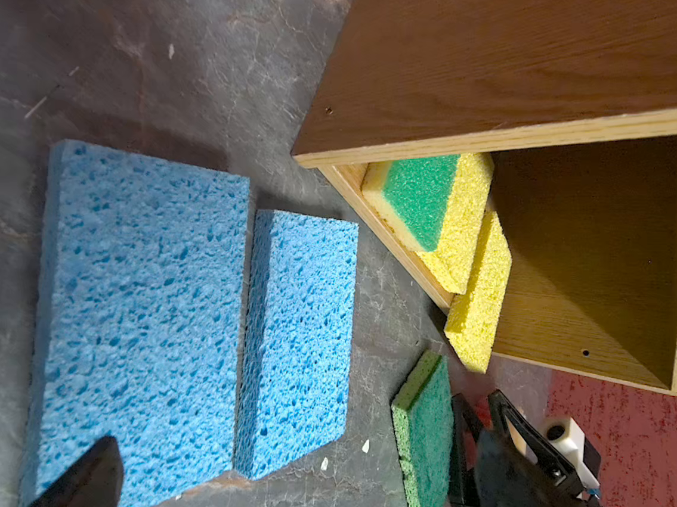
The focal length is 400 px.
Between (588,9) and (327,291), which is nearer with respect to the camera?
(588,9)

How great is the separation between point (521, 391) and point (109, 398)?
649 mm

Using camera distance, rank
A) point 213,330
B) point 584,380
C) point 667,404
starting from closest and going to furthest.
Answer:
point 213,330 < point 667,404 < point 584,380

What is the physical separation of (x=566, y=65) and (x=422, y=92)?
56 mm

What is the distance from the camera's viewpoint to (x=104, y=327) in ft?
0.422

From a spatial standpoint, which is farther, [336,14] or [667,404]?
[667,404]

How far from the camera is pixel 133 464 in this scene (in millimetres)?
141

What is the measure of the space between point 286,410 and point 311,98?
160 millimetres

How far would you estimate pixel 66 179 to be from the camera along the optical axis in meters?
0.116

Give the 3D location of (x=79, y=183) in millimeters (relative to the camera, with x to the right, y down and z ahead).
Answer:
(-82, -21, 118)

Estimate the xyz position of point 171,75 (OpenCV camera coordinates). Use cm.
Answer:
(-7.0, -6.9, 15.8)

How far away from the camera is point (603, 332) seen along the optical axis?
15.34 inches

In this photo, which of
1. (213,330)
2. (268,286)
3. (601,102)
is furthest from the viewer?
(268,286)

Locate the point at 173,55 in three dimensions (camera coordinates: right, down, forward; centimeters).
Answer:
(-6.9, -7.8, 15.8)

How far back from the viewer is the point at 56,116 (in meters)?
0.125

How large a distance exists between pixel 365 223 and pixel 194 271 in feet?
0.488

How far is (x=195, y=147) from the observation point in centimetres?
17.0

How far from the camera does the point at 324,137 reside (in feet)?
0.684

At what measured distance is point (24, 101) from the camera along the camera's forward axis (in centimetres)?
11.7

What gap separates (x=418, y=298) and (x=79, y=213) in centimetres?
28.2

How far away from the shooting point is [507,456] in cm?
8.9

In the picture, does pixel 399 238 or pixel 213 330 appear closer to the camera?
pixel 213 330

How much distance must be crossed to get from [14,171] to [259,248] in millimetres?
103
